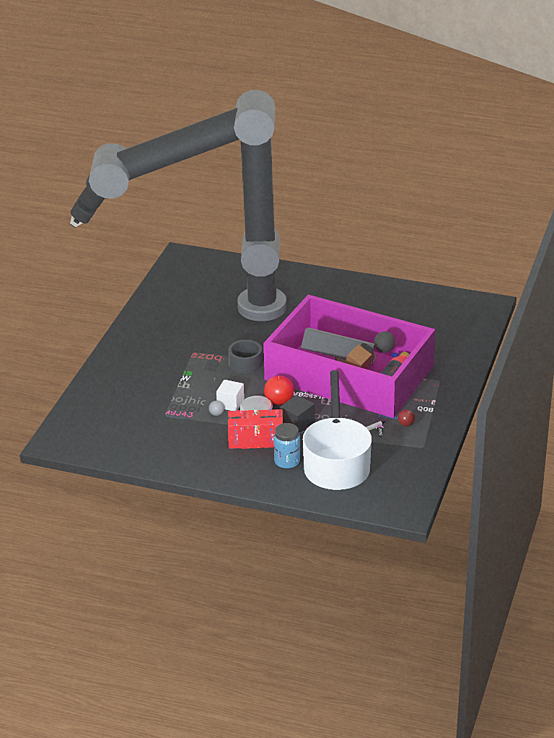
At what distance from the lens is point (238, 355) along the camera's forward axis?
470.5 cm

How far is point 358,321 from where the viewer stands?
15.363 feet

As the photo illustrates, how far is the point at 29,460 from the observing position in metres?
4.38

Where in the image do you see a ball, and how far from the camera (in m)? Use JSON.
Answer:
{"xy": [406, 418], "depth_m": 4.417}

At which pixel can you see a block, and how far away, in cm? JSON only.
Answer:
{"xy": [230, 394], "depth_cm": 447.9}

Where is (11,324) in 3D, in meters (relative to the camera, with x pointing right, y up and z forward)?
(-0.959, 0.160, 6.215)

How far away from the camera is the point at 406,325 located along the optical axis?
461.1 centimetres

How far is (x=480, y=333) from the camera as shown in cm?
478.1

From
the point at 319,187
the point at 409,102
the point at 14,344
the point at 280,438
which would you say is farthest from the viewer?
the point at 409,102

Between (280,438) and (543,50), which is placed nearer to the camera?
(280,438)

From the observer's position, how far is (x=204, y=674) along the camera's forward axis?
479.4cm

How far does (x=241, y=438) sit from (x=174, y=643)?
0.83 m

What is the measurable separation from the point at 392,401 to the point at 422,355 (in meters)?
0.18

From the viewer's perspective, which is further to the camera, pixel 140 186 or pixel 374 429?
pixel 140 186

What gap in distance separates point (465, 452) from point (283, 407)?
4.294ft

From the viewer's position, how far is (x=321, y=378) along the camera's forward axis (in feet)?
14.83

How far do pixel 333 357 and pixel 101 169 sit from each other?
806 mm

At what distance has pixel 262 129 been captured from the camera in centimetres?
449.9

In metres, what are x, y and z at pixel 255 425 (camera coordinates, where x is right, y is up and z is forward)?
(-0.054, -0.143, 4.338)
